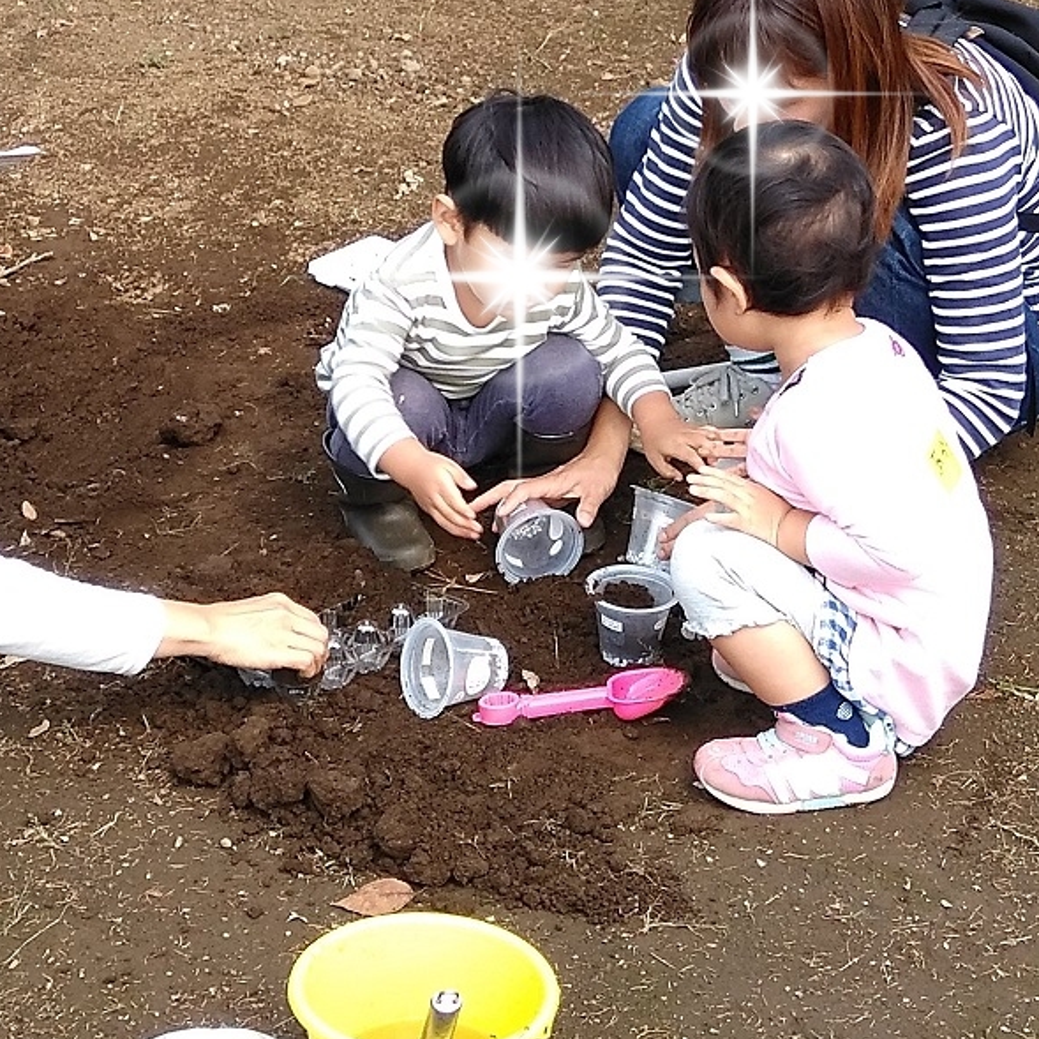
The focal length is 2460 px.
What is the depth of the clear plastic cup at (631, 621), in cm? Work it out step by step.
Edges: (626, 562), (626, 667)
Real span ~ 13.0 cm
Span in pixels = 667 - 562 = 105 px
Distance from the camera = focal length * real span / span in pixels = 2460 * 13.0 / 105 = 304.6 cm
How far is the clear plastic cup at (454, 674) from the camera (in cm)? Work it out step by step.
Edges: (399, 668), (509, 668)
Real span ~ 13.2 cm
Span in pixels = 509 - 399 = 110 px
Distance from the camera = focal length * real span / span in pixels = 2460 * 13.2 / 110 = 295.2 cm
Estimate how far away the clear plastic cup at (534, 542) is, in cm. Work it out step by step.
Edges: (496, 544), (584, 544)
Real span ~ 11.5 cm
Span in pixels = 584 - 496 = 88 px
Distance from the camera = focal length * real span / span in pixels = 2460 * 11.5 / 88 = 321.5 cm
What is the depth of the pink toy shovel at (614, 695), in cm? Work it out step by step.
Edges: (473, 716), (684, 687)
Real span ~ 25.0 cm
Span in pixels = sqrt((684 - 473)**2 + (716 - 687)**2) = 213 px
Distance from the camera = focal length * real span / span in pixels = 2460 * 25.0 / 213 = 288.7 cm
